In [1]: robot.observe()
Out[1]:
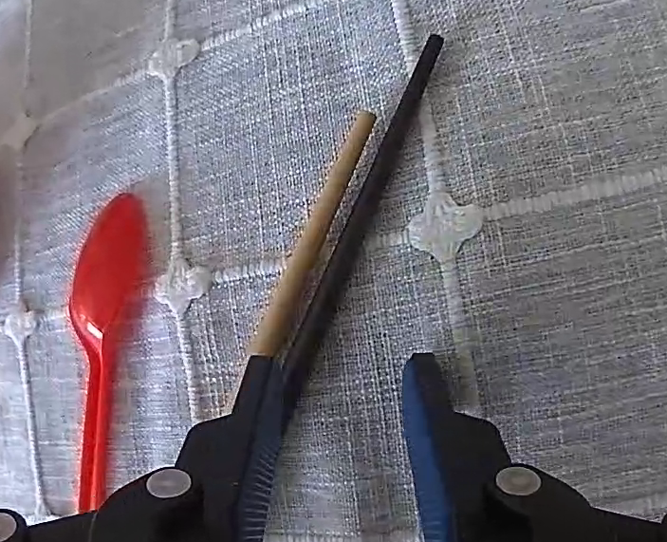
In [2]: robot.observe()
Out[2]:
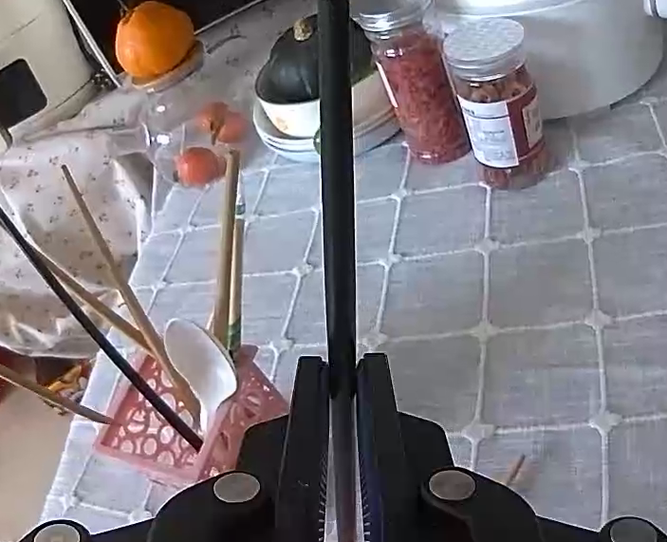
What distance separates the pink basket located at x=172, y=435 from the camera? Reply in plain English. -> Roughly 32.4 cm.
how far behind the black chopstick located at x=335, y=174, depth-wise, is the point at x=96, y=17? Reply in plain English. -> The point at x=96, y=17 sits 43.4 cm further back.
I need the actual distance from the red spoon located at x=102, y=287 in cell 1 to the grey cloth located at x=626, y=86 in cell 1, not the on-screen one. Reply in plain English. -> Somewhere around 14.6 cm.
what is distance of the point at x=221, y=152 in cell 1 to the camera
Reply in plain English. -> 15.4 cm.
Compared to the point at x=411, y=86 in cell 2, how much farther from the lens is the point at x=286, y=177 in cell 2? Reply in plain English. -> Something like 12.2 cm.
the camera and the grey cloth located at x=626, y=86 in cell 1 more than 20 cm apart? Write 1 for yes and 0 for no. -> 0
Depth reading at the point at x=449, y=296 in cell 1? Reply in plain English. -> It's about 12.6 cm away.
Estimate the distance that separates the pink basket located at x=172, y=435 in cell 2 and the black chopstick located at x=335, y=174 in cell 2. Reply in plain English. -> Best guess: 25.3 cm.
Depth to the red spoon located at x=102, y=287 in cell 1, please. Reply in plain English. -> Depth: 15.8 cm.
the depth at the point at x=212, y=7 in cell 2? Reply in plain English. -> I'd say 59.0 cm.
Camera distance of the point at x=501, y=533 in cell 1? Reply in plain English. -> Roughly 7.4 cm.
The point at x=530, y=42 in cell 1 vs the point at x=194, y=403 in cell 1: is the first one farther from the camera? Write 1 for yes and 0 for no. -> 0
